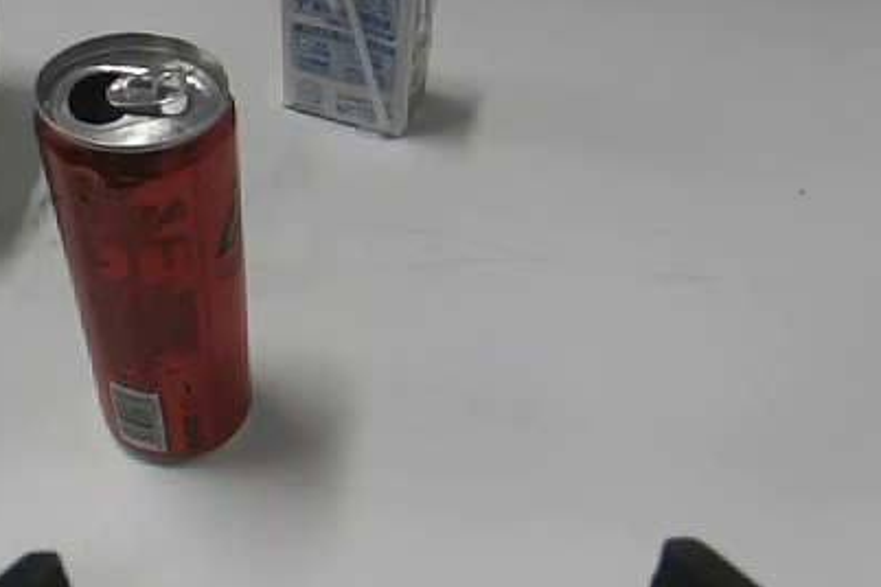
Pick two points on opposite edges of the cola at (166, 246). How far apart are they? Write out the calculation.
Real size ≈ 5.3 cm
Edge pixels: (63, 253), (242, 242)
Size in pixels = √((242 − 63)² + (253 − 242)²) = 179 px
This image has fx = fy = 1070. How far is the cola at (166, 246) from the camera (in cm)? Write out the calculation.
Distance = focal length × real size / size in pixels = 1070 × 5.3 / 179 = 31.7 cm
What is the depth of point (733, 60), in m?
0.557
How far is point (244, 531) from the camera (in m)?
0.367
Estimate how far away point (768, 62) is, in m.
0.557
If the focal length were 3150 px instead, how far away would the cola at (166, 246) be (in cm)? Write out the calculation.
Distance = focal length × real size / size in pixels = 3150 × 5.3 / 179 = 93.3 cm
